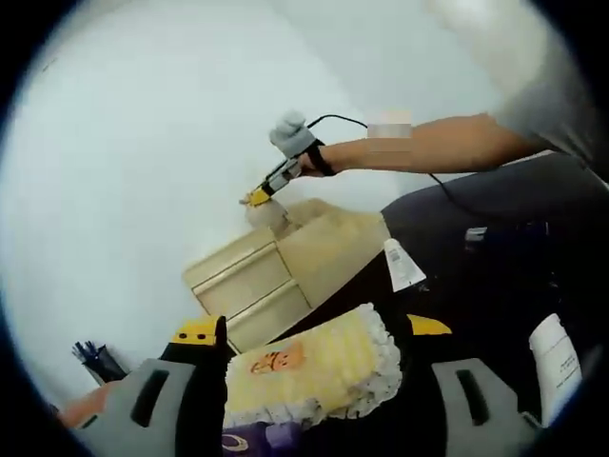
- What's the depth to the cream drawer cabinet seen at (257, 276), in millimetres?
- 253mm
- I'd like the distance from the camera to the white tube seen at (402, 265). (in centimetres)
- 25.6cm
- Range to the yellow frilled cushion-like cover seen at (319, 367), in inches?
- 5.6in
